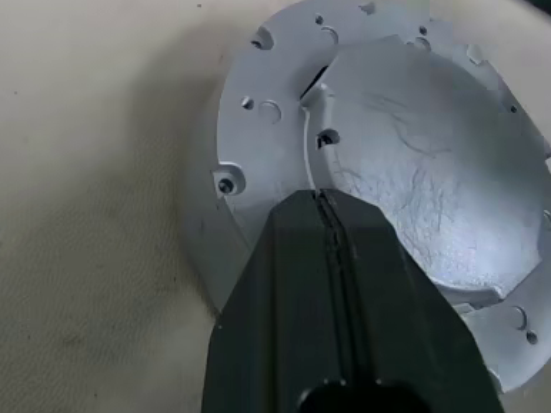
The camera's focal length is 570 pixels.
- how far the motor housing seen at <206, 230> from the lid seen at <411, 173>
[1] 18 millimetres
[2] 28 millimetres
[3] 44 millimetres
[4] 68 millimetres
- 3
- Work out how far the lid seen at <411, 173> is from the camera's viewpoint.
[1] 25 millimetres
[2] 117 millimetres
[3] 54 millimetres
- 2
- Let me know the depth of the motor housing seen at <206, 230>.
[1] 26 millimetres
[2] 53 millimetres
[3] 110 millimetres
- 3
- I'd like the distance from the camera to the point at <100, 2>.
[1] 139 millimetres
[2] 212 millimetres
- 1
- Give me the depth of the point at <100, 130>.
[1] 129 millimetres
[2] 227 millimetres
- 1
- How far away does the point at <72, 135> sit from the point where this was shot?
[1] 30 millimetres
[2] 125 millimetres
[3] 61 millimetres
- 2
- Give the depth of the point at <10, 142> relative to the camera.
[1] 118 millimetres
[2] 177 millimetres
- 1
